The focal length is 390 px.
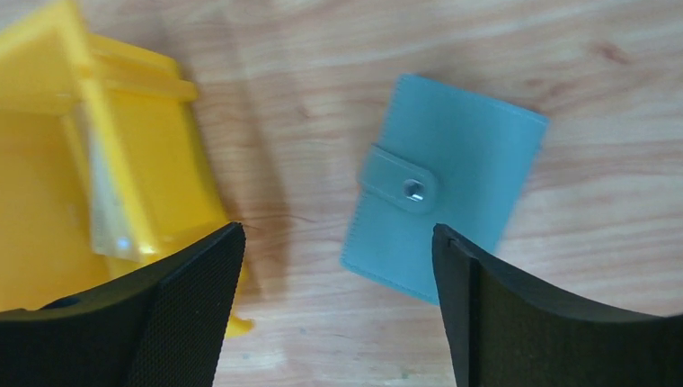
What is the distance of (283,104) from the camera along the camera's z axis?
0.229 meters

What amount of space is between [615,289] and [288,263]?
179 millimetres

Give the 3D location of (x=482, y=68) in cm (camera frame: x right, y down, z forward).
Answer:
(7.3, -6.5, 19.7)

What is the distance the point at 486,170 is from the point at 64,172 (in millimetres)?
266

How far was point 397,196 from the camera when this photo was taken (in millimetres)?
190

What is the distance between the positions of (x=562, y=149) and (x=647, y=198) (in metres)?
0.046

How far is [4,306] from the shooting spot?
0.734 ft

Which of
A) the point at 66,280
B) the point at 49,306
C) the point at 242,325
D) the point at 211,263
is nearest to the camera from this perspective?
the point at 49,306

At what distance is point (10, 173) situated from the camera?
0.234 meters

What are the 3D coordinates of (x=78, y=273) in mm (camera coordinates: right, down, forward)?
(-174, 52, 261)

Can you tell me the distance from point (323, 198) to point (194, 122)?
9.5cm

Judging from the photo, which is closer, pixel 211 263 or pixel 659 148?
pixel 211 263

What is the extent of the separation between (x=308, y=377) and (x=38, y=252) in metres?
0.183

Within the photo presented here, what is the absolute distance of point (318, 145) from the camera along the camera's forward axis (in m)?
0.226

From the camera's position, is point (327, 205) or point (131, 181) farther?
point (327, 205)

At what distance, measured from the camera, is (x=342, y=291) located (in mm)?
232

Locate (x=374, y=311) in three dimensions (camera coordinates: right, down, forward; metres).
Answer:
(0.019, 0.069, 0.228)

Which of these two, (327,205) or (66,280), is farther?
(66,280)

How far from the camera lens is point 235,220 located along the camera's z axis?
0.807ft

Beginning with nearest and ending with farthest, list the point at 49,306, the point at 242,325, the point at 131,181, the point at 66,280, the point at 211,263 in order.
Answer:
the point at 49,306, the point at 211,263, the point at 131,181, the point at 242,325, the point at 66,280

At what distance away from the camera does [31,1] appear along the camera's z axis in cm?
26.9

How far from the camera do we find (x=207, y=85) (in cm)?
24.1

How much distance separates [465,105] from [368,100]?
58 millimetres
